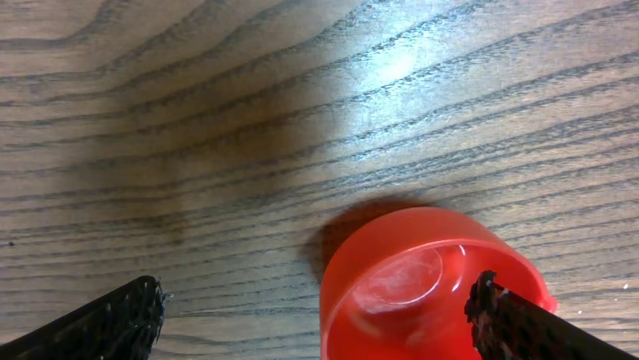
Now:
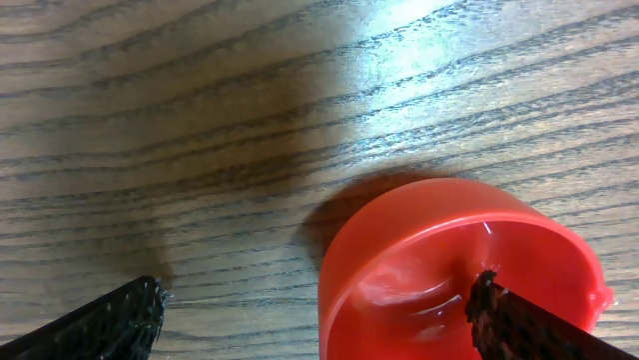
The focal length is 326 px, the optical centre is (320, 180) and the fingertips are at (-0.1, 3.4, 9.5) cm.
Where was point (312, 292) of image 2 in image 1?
[315, 302]
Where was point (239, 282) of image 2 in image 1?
[252, 293]
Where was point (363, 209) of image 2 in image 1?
[357, 233]
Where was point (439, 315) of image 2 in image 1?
[423, 322]
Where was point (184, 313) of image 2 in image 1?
[205, 321]
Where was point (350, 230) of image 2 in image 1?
[346, 251]
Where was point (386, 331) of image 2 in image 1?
[379, 336]
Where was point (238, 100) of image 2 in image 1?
[255, 144]
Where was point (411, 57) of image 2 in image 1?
[396, 108]
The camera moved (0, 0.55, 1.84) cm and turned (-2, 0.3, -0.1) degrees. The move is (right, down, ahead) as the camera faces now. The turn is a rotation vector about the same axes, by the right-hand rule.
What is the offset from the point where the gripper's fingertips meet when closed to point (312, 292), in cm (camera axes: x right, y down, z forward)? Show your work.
Match in image 1: (315, 302)
Lens distortion: small
Without the rotation = (315, 302) rotated by (2, -0.3, 0.1) degrees = (313, 289)
Shift in y = 289 - 292 = -3 px, too small to triangulate
Depth by eye ~ 10.3 cm
Right of the camera = (x - centre x) * depth / focal length = (312 - 320) * 10.3 / 326 = -0.3 cm
Down from the camera = (y - centre y) * depth / focal length = (292 - 180) * 10.3 / 326 = 3.5 cm
Offset = (right, down, depth) - fingertips = (-0.3, 3.5, 10.3) - (-0.1, 3.4, 9.5) = (-0.2, 0.1, 0.8) cm
Is that point where the fingertips would close? maybe
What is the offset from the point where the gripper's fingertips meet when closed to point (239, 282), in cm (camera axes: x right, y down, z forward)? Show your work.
Match in image 1: (252, 293)
Lens distortion: small
Without the rotation = (252, 293) rotated by (2, -0.3, 0.1) degrees = (251, 280)
Shift in x = 251 - 239 = 12 px
Pixels from centre = 251 - 320 = -69 px
Depth = (focal length * move right - pixels from centre * move ahead) / shift = (326 * 0 - (-69) * 1.84) / 12 = (0 - (-126.96)) / 12 = 126.96 / 12 = 10.6 cm
Right of the camera = (x - centre x) * depth / focal length = (239 - 320) * 10.6 / 326 = -2.6 cm
Down from the camera = (y - centre y) * depth / focal length = (282 - 180) * 10.6 / 326 = 3.3 cm
Offset = (right, down, depth) - fingertips = (-2.6, 3.3, 10.6) - (-0.1, 3.4, 9.5) = (-2.5, -0.1, 1.1) cm
Is that point where the fingertips would close? maybe
